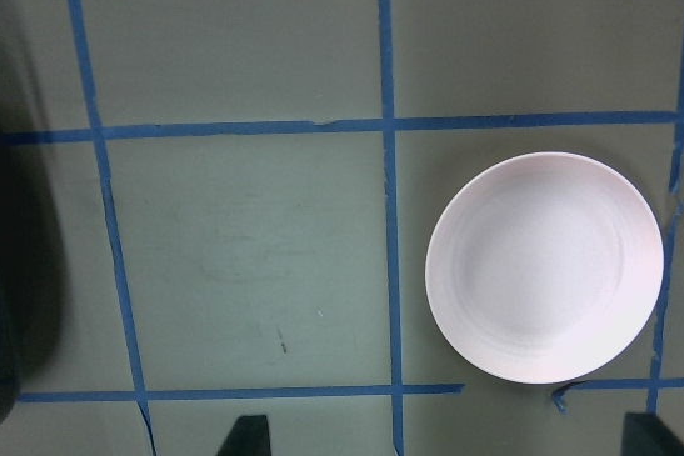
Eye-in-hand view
**Question:** Determine whether the plate at (543, 267) is positioned to the right of the gripper in the frame. Reply YES or NO.
**Answer:** YES

**Question:** Measured only along the gripper's pointing direction, how far away from the fingertips is the plate at (543, 267)?
**Answer:** 35.1 centimeters

